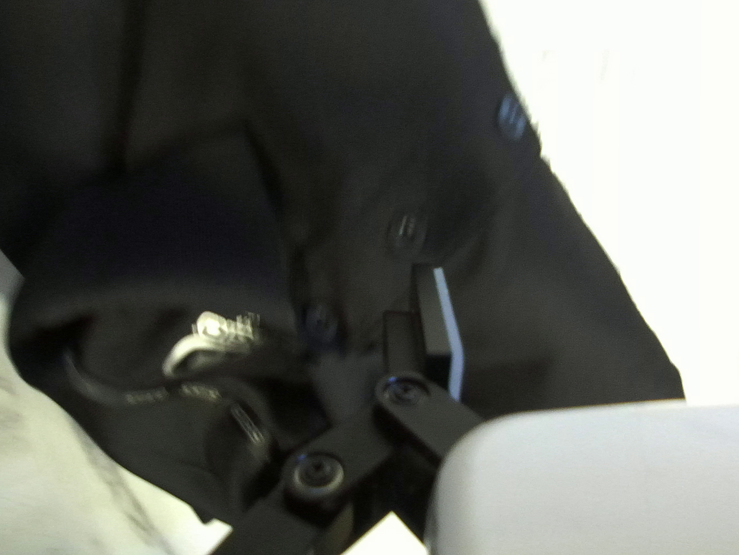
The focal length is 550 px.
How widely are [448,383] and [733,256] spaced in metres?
0.232

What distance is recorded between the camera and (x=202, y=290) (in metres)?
0.189

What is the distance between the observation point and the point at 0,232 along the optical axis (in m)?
0.230

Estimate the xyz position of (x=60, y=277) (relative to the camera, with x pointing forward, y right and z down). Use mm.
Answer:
(205, -115, 0)

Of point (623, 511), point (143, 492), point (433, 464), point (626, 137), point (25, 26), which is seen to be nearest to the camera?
point (623, 511)

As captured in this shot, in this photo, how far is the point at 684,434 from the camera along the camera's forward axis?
0.073 meters

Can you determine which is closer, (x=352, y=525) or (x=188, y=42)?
(x=352, y=525)

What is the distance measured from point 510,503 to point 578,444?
13mm

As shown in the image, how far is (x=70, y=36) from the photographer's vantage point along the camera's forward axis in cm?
19.8

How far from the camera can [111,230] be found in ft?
0.675

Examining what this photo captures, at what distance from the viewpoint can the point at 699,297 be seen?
0.279 m

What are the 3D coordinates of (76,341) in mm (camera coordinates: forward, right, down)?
(218, -116, 25)

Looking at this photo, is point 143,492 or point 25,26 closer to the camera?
point 25,26

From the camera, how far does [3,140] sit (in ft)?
0.686

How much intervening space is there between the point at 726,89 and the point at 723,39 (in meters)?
0.021

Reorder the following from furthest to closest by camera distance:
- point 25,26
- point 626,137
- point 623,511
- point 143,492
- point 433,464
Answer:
1. point 143,492
2. point 626,137
3. point 25,26
4. point 433,464
5. point 623,511

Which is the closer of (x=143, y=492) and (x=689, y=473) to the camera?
(x=689, y=473)

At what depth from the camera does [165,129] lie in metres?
0.208

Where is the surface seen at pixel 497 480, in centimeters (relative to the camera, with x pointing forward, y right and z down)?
(6.8, 1.6, 2.5)

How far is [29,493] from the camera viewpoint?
1.000 ft

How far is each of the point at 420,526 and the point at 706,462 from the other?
52mm

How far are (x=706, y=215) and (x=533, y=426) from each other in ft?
0.785

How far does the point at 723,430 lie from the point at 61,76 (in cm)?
22.5
